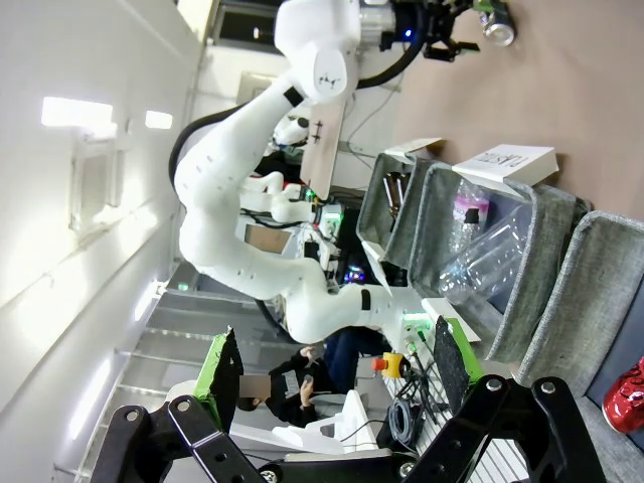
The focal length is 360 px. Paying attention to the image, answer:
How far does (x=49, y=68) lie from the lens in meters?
1.680

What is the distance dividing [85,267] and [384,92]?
2818mm

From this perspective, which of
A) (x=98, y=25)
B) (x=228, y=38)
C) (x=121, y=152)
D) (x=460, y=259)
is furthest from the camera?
(x=228, y=38)

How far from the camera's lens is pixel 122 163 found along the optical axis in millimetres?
3113

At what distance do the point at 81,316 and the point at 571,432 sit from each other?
365.7 centimetres

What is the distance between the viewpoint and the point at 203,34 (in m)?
4.543

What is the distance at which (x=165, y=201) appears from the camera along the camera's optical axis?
4737mm

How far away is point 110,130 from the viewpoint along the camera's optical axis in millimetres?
2729

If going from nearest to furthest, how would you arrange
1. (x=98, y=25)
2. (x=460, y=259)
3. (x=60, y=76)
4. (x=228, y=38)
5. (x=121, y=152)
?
(x=460, y=259), (x=60, y=76), (x=98, y=25), (x=121, y=152), (x=228, y=38)

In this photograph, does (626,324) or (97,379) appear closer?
(626,324)

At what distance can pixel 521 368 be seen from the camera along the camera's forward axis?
1.045ft

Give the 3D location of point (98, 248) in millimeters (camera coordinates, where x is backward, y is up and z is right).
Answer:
(-2991, 3, -2096)

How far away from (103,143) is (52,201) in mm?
789

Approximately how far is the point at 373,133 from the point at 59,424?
3.518 metres

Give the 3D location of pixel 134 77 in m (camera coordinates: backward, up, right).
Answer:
(-2.974, 1.656, -1.828)

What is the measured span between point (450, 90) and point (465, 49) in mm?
182

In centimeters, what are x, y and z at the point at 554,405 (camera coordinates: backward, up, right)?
(-8.3, -4.5, 6.7)

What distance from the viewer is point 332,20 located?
0.473m

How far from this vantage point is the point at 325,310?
893 mm

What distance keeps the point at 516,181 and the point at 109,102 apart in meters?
3.279

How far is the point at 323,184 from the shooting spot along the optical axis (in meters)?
2.051

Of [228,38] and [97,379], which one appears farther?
[228,38]

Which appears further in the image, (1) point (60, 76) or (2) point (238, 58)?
(2) point (238, 58)
